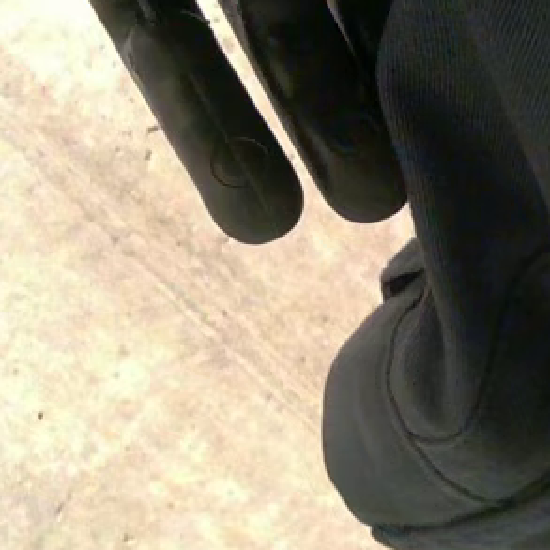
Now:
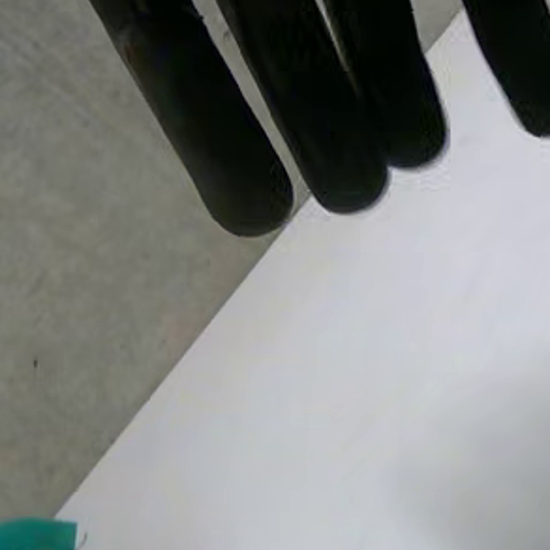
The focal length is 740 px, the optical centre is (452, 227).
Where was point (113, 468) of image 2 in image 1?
out of view
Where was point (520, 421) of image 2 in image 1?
out of view
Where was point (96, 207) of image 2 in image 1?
[274, 493]
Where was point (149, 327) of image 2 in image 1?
out of view
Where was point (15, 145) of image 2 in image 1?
[195, 423]
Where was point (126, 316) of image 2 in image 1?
out of view
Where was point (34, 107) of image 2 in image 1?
[217, 380]
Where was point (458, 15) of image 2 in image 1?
out of view
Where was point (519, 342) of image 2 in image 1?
out of view
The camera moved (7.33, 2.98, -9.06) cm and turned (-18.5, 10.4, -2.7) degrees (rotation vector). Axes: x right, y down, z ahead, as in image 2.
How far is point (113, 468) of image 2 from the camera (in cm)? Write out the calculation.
In image 1: out of view, so can't triangulate
Depth ≈ 63.4 cm
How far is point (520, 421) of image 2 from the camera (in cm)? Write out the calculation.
In image 1: out of view, so can't triangulate
Depth ≈ 31.8 cm
